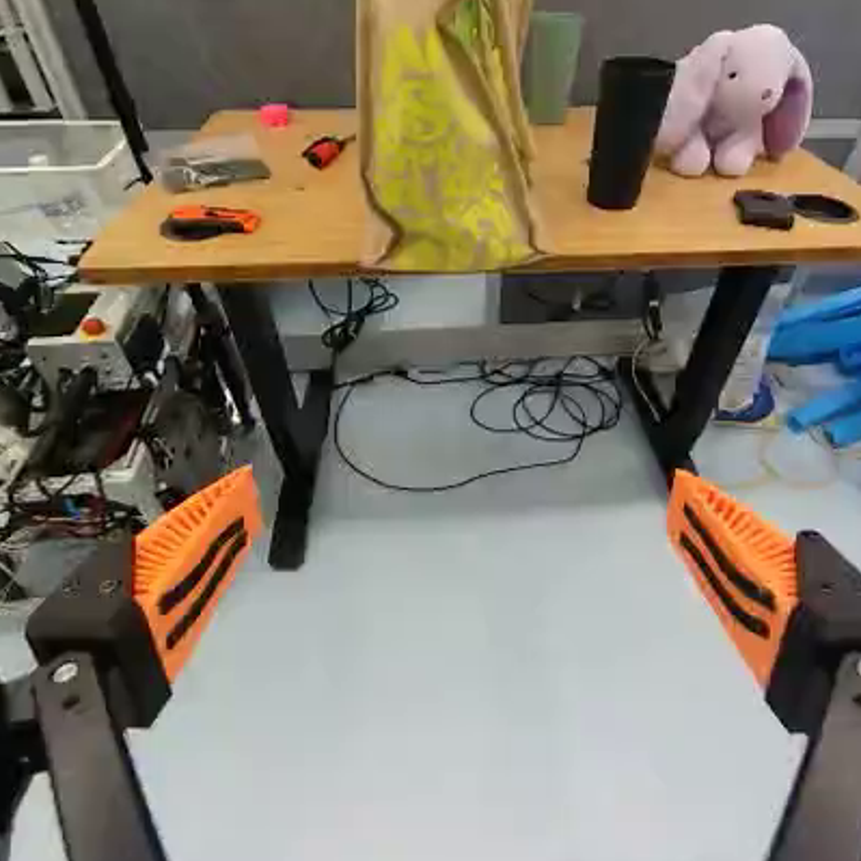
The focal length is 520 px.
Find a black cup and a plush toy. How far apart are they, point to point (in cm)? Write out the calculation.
Black cup: at (637, 85), depth ~ 57.6 cm
Plush toy: at (736, 108), depth ~ 71.2 cm
Gap in the image plane ~ 18.9 cm
Depth gap = 71.2 - 57.6 = 13.6 cm
Total distance = sqrt(gap in the image plane**2 + depth gap**2) = sqrt(18.9**2 + 13.6**2) = 23.3 cm
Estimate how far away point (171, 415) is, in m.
0.898
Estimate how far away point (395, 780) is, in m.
0.774
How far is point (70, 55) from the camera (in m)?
0.971
